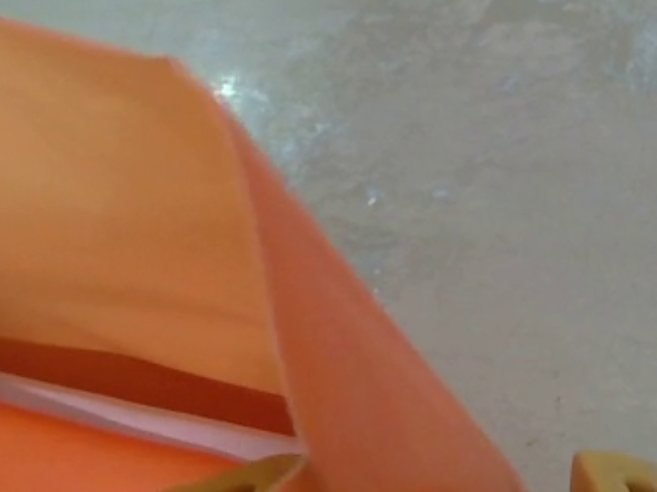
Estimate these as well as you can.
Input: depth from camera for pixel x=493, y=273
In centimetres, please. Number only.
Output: 26
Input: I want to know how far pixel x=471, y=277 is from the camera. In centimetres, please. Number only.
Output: 26
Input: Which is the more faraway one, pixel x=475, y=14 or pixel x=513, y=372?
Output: pixel x=475, y=14
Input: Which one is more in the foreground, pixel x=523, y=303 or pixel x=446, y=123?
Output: pixel x=523, y=303
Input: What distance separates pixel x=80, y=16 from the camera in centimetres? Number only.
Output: 40
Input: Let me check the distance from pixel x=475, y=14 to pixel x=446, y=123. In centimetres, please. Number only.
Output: 5
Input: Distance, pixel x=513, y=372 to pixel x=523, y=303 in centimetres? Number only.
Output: 2
